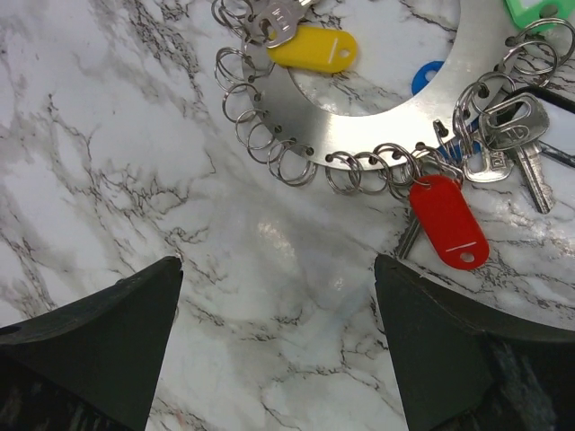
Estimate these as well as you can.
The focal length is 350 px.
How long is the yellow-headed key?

It measures roughly 4.0 cm.

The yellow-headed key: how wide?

My estimate is 2.2 cm.

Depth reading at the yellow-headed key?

About 18.0 cm.

